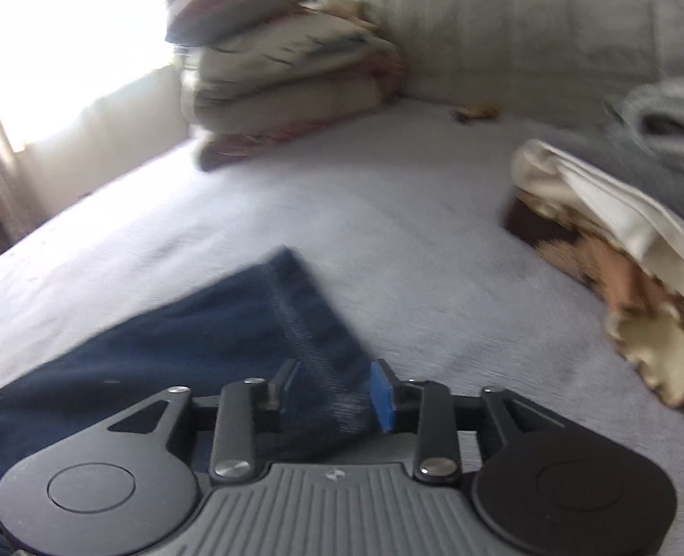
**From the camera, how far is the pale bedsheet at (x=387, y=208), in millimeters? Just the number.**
361

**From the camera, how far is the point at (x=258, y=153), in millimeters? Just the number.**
695

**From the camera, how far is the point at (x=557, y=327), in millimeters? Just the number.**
191

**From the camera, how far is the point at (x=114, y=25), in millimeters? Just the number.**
1513

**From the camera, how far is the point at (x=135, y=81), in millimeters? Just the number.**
1728

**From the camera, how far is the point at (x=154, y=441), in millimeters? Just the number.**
60

